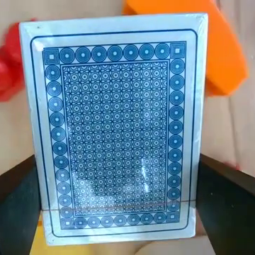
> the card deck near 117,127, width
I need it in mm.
Roughly 64 mm.
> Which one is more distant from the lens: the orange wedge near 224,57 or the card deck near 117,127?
The orange wedge.
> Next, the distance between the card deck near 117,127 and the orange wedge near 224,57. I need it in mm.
Roughly 107 mm.
